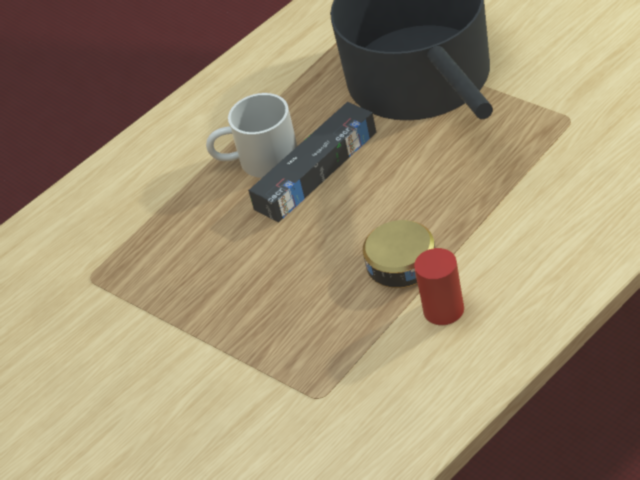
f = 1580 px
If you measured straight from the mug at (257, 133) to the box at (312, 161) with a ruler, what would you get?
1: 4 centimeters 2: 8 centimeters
2

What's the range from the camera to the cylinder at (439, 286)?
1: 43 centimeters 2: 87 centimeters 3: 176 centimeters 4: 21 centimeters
3

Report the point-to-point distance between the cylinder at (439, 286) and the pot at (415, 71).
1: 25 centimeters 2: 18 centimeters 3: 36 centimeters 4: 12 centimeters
3

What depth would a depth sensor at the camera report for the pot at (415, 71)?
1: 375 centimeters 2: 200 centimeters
2

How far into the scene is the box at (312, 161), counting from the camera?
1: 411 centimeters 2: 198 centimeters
2

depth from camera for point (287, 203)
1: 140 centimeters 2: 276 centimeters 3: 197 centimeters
3

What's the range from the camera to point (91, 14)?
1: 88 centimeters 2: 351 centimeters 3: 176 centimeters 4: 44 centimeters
2

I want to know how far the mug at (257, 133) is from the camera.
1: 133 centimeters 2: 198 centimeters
2

